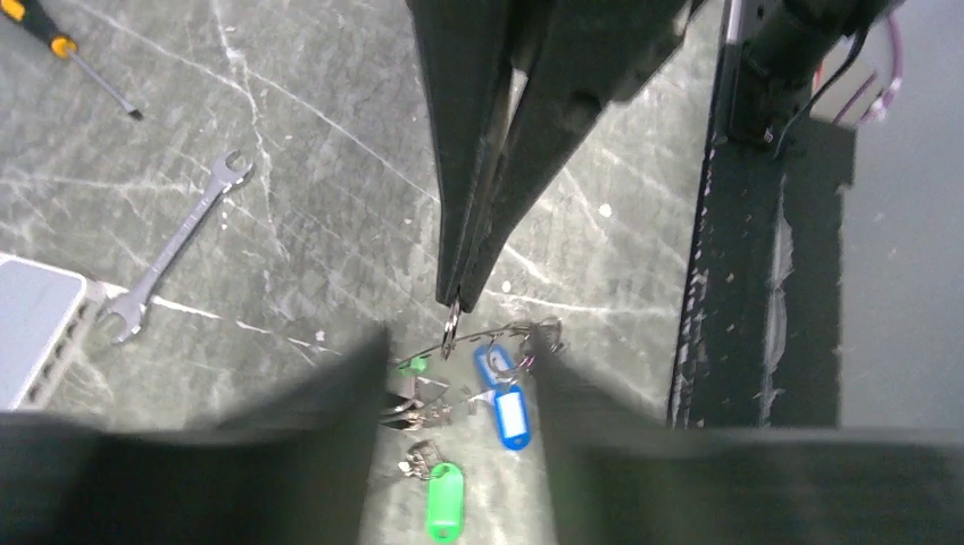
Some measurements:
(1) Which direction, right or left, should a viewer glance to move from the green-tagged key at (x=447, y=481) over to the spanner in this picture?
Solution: left
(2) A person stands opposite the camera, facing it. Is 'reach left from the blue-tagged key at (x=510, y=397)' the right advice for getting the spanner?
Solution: no
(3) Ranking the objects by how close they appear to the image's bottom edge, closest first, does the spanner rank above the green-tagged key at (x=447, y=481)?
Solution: no
